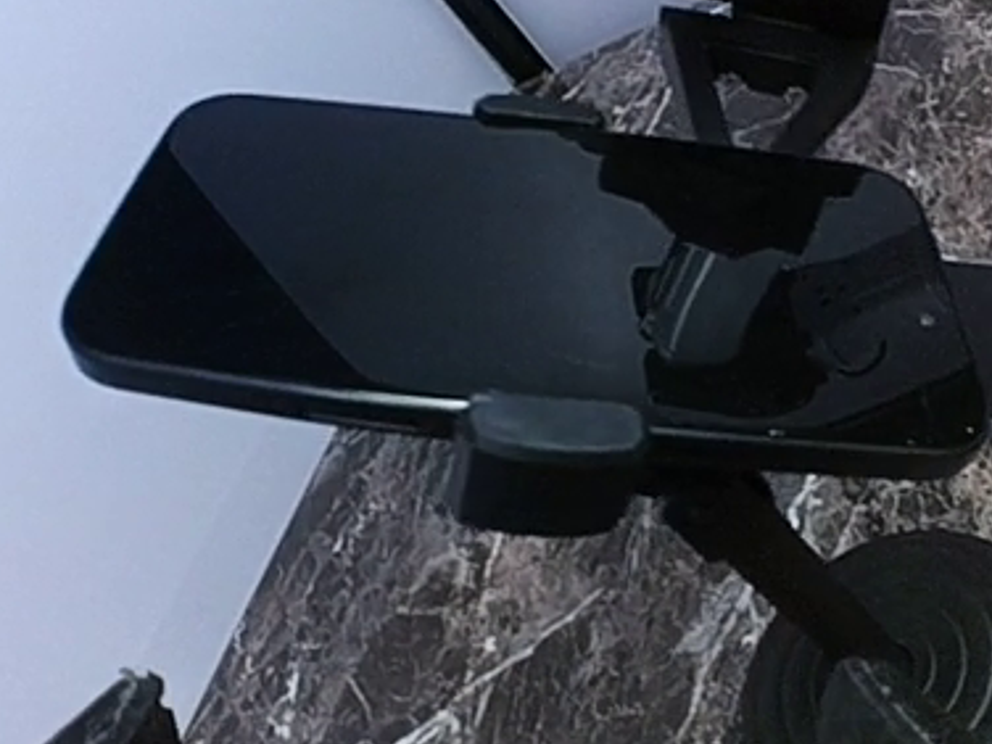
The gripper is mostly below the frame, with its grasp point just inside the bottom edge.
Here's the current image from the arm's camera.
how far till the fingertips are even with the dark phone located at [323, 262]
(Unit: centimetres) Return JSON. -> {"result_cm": 6.3}
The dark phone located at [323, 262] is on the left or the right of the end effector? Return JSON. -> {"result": "left"}
